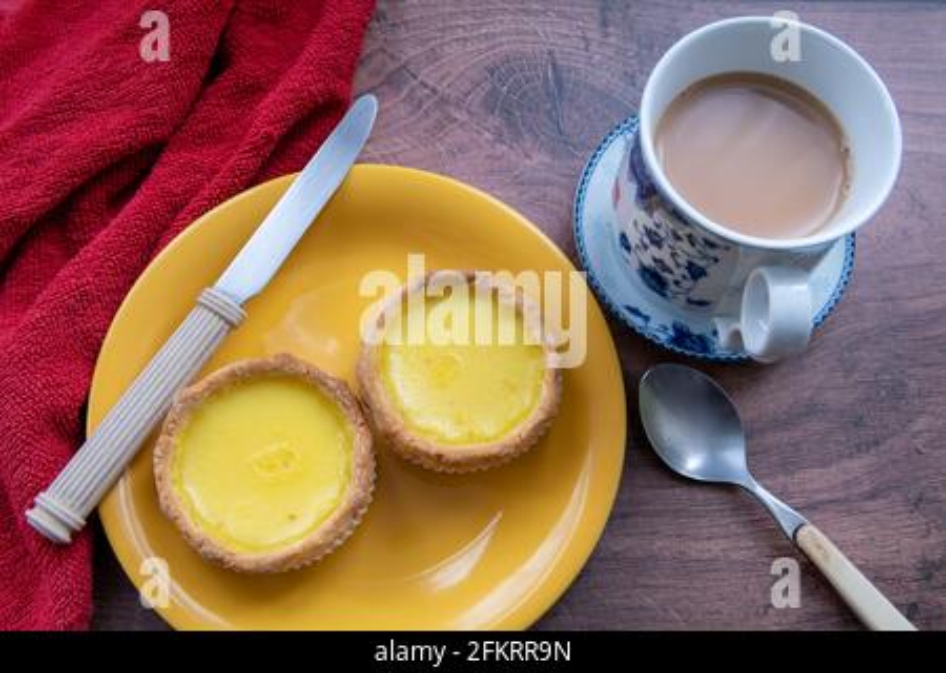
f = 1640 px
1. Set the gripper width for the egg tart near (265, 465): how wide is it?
7.9 cm
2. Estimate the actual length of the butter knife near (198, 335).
19.7 cm
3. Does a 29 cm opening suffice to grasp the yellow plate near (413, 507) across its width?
yep
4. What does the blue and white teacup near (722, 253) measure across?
8.3 cm
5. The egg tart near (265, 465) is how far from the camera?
58.3 cm
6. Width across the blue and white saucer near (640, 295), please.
9.7 cm
